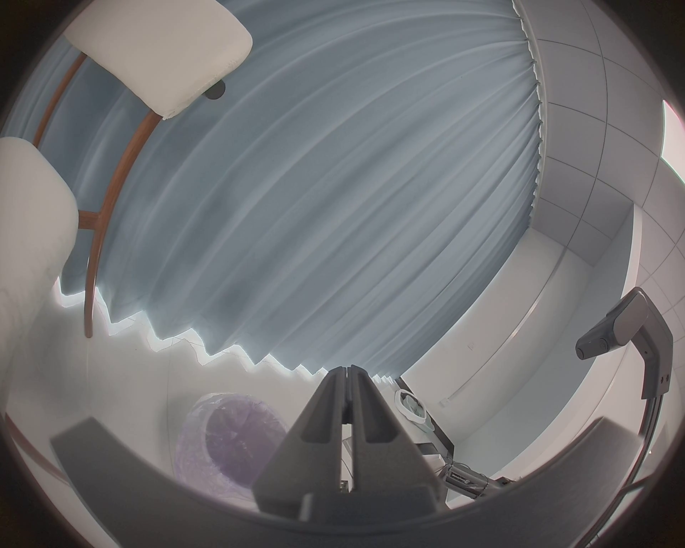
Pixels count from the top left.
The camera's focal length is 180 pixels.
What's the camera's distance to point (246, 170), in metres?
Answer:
0.40
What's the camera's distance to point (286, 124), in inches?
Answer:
15
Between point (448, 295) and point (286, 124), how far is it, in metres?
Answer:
1.38
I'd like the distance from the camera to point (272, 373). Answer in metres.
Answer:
0.87
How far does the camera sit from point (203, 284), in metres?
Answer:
0.48
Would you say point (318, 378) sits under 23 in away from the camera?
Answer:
no
